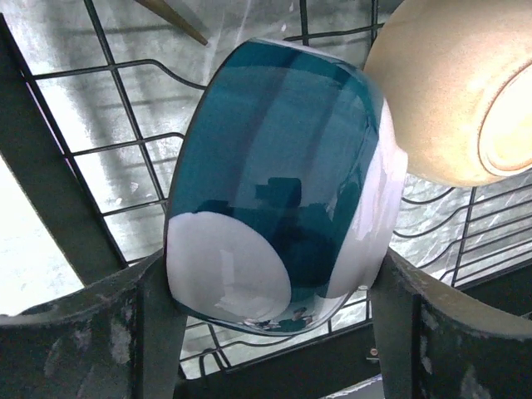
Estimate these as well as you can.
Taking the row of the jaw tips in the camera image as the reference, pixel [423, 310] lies below it.
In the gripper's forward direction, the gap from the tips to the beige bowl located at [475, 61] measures 6.2 centimeters.
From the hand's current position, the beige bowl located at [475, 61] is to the right.
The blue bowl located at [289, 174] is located 6.0 centimeters from the end effector's fingertips.
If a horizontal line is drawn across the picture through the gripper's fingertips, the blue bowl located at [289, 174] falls above it.
